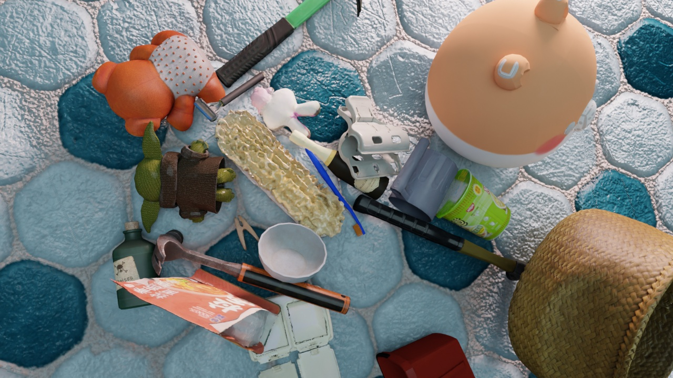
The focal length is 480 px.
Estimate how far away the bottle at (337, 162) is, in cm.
82.5
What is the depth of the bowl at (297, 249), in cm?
74.7
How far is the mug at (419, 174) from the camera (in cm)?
81.7
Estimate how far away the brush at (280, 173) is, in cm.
80.6
